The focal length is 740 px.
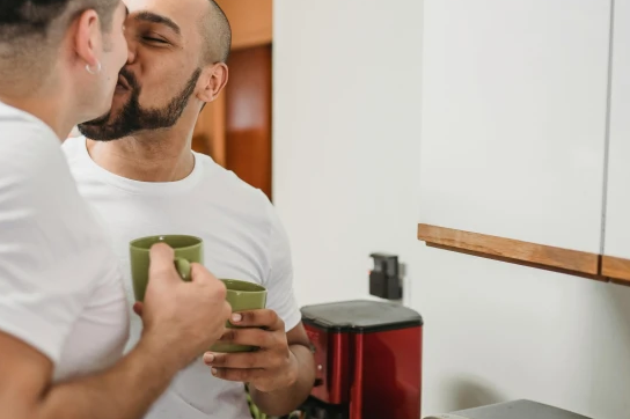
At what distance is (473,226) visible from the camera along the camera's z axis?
1.19 metres

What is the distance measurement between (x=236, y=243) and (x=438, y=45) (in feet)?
1.55

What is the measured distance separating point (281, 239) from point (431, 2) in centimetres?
48

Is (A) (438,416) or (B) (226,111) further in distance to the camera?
(B) (226,111)

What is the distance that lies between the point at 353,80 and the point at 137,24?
29.4 inches

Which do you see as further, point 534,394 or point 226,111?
point 226,111

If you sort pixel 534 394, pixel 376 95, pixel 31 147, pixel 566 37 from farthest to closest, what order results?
pixel 376 95
pixel 534 394
pixel 566 37
pixel 31 147

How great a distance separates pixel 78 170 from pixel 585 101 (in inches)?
30.8

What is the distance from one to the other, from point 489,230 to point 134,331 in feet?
1.84

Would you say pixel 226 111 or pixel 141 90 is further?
pixel 226 111

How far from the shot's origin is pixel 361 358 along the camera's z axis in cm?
146

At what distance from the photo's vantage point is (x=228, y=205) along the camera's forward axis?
1273 millimetres

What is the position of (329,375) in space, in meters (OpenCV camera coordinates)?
(0.03, 0.33, 1.47)

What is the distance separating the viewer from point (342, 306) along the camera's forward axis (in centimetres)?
162

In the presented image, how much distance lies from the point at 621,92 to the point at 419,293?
2.76ft

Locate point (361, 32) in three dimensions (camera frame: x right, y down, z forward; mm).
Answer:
(114, -433, 1832)

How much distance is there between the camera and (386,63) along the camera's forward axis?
69.5 inches

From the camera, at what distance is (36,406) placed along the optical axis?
580 mm

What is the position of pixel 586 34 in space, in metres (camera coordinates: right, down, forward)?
(0.36, -0.23, 1.01)

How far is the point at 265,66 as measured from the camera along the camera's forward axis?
11.9 feet

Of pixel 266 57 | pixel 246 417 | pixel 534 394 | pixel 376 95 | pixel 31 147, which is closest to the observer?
pixel 31 147

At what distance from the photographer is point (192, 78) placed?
1288mm

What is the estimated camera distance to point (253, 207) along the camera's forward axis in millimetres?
1300
